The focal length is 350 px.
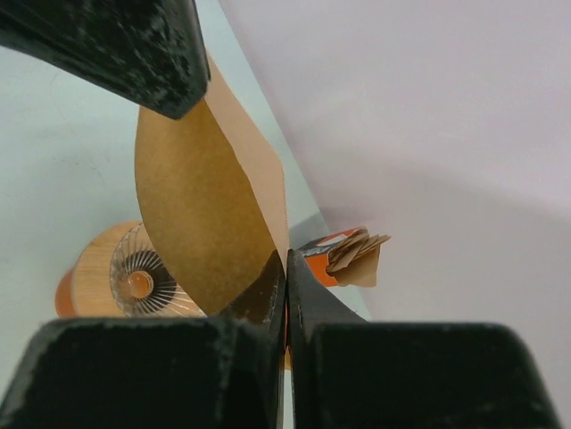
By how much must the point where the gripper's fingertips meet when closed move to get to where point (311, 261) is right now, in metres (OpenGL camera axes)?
(0.037, -0.054, -0.405)

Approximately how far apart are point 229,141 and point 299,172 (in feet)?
2.09

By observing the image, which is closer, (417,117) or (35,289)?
(35,289)

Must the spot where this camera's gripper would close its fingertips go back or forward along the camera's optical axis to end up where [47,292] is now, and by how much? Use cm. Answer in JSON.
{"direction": "forward", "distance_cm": 23.7}

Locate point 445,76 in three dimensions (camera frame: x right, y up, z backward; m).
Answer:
(0.245, 0.220, -0.544)

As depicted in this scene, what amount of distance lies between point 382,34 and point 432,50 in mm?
88

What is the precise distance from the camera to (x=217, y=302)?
128mm

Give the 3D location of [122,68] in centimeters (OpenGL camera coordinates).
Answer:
(-3.1, 2.8, -6.5)

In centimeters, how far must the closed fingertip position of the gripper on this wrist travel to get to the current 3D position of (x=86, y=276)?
22.4

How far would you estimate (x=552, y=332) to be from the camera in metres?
0.59

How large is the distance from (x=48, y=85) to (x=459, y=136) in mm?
601

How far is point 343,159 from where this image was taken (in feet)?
2.30

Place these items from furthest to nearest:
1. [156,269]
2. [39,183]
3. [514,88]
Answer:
1. [514,88]
2. [39,183]
3. [156,269]

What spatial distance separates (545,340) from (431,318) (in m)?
0.19

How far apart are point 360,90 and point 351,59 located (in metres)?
0.06

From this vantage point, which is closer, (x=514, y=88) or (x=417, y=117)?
(x=514, y=88)

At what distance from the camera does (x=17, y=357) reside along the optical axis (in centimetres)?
35.5

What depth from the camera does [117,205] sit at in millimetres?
466

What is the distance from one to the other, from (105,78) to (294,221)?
63.4 centimetres

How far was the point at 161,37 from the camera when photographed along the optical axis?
0.06 m

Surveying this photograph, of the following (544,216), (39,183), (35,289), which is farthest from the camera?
(544,216)

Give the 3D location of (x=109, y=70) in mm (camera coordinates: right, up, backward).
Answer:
(-34, 28, -65)

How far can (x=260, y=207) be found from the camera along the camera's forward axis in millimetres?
124

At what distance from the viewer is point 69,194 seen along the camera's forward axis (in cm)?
43.0

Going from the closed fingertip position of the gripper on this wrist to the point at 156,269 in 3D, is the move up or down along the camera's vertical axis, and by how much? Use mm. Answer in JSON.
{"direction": "down", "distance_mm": 35}

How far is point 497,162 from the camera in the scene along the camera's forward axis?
54.6cm

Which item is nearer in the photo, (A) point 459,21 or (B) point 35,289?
(B) point 35,289
